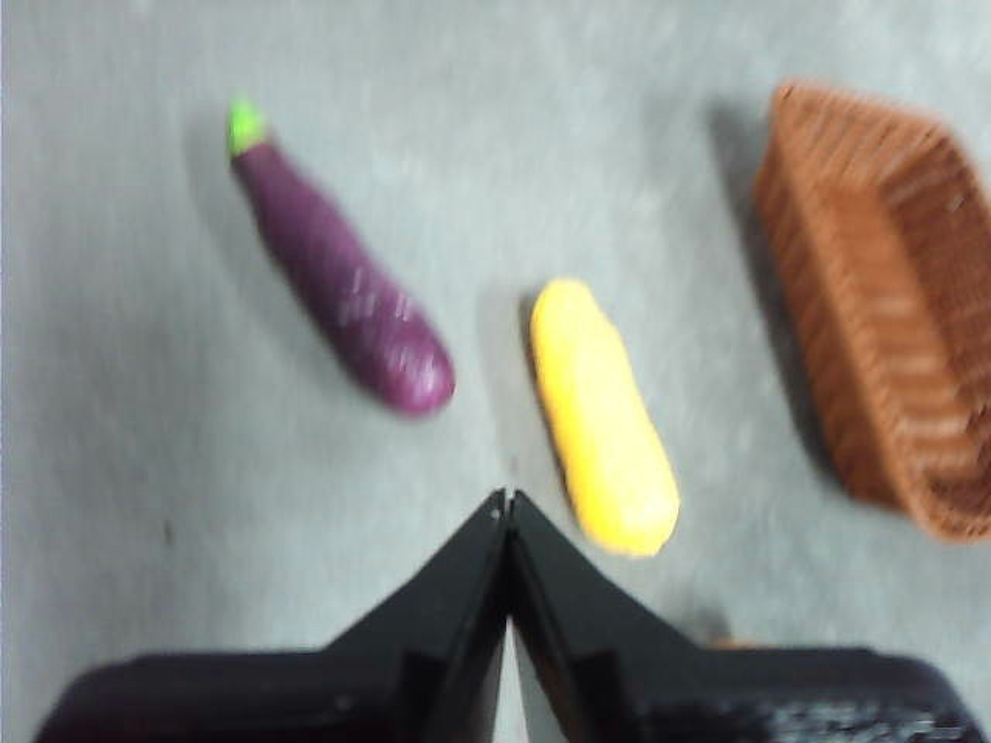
### What's the approach distance from the fingertips to the purple eggplant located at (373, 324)?
About 16.2 cm, forward only.

### In this picture, the purple eggplant is left of the gripper or right?
Should be left.

